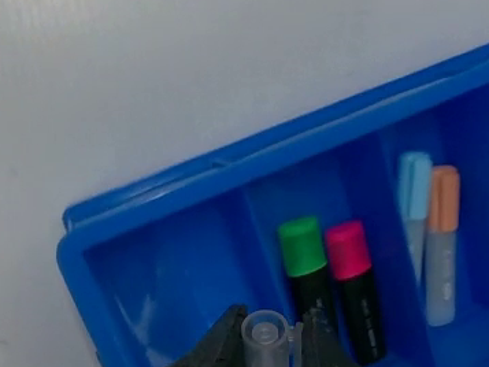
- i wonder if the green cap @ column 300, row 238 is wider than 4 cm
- nope
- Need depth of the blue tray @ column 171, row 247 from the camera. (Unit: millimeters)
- 318 mm
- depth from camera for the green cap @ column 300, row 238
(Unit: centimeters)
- 33.2 cm
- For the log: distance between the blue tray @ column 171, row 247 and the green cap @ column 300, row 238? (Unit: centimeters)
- 7.8 cm
